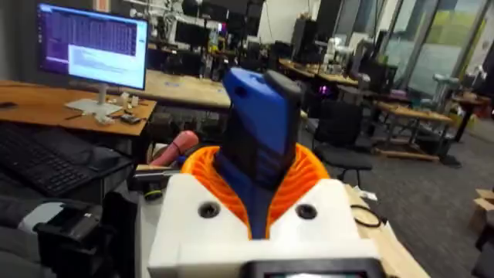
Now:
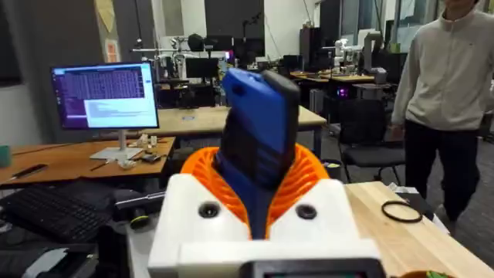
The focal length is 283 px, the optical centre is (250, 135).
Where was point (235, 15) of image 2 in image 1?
out of view
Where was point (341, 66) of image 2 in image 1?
[329, 64]
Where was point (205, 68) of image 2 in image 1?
[197, 37]
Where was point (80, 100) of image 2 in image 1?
[64, 43]
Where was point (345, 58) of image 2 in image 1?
[335, 57]
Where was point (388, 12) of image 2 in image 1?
[383, 23]
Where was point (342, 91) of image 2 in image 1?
[324, 88]
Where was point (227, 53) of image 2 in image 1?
[219, 25]
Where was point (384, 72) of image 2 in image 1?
[368, 79]
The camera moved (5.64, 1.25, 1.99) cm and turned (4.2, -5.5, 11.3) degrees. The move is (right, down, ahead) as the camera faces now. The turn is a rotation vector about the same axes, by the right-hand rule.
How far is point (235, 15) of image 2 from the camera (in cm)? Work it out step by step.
Same point in image 1: out of view, so can't triangulate
Estimated depth ~ 598.9 cm
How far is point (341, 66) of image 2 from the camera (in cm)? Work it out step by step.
Same point in image 1: (329, 64)
Lens distortion: small
With the camera's turn undone = (329, 64) rotated by (-4.2, 5.5, -11.3) degrees = (343, 67)
Parallax in x = 343 - 341 = 2 px, too small to triangulate
Estimated depth ~ 566.9 cm
